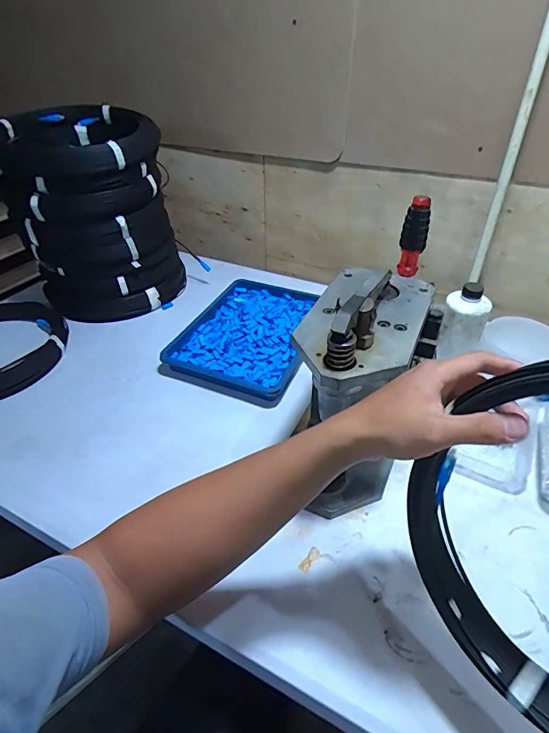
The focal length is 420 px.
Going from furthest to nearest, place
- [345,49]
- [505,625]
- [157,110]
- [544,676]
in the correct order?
[157,110] > [345,49] > [505,625] > [544,676]

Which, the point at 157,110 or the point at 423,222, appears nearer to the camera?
the point at 423,222

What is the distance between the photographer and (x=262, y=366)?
0.753 meters

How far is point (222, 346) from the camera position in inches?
31.56

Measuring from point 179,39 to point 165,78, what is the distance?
3.45 inches

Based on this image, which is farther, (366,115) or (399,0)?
(366,115)

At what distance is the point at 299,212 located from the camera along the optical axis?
3.390 ft

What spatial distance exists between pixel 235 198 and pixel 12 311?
23.29 inches

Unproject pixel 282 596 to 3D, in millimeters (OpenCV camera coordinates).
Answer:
(9, 257, 466)

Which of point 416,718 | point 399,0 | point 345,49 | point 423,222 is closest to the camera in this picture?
point 416,718

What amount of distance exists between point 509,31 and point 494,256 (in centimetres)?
38.7

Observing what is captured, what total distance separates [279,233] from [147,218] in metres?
0.385

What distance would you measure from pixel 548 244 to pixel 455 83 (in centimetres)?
36.1

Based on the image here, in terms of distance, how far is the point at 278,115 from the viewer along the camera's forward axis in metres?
1.152

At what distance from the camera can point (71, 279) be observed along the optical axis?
0.825 m

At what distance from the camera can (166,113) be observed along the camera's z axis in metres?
0.999

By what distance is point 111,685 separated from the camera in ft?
3.251

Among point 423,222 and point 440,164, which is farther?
point 440,164

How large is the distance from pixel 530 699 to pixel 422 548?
122 millimetres

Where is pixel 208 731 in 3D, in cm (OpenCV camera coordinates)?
(-8.5, 47.0, 53.6)

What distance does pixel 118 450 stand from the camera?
63.0cm

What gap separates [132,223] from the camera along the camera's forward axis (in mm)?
804

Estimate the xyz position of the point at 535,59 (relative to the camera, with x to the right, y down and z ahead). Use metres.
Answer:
(0.404, -0.473, 0.641)
